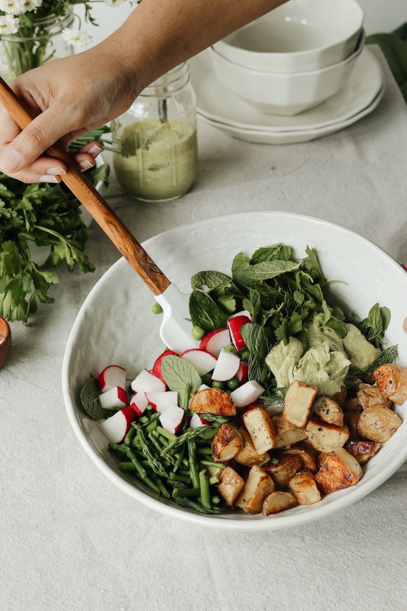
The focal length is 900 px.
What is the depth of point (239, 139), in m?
1.040
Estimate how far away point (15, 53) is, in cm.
90.9
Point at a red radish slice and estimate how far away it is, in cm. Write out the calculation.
Pixel: (200, 360)
Opposite edges: (183, 352), (214, 367)
Size in the image = √((214 − 183)² + (367 − 352)²) = 34 px
Physical size ≈ 2.9 cm
Distance from the camera = focal length × physical size ÷ size in the image = 900 × 2.9 ÷ 34 = 76.8 cm
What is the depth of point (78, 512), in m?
0.719
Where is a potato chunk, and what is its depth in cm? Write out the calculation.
Pixel: (255, 490)
Opposite edges: (246, 512), (263, 471)
Size in the image = √((263 − 246)² + (512 − 471)²) = 44 px
Physical size ≈ 3.3 cm
Distance from the camera = focal length × physical size ÷ size in the image = 900 × 3.3 ÷ 44 = 67.5 cm
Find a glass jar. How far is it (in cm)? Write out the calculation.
Pixel: (158, 139)
Opposite edges: (145, 200), (182, 63)
Size in the image = √((182 − 145)² + (200 − 63)²) = 142 px
Physical size ≈ 14.3 cm
Distance from the camera = focal length × physical size ÷ size in the image = 900 × 14.3 ÷ 142 = 90.6 cm
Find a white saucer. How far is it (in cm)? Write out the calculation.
Pixel: (308, 120)
Opposite edges: (198, 103), (375, 96)
Size in the image = √((375 − 198)² + (103 − 96)²) = 177 px
Physical size ≈ 20.3 cm
Distance from the camera = focal length × physical size ÷ size in the image = 900 × 20.3 ÷ 177 = 103.2 cm
